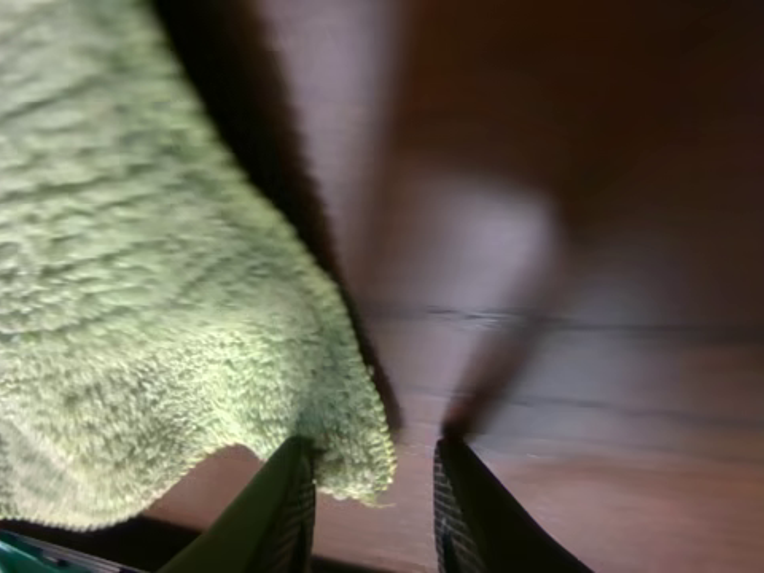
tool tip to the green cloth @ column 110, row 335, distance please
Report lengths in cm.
Something like 5.2 cm.
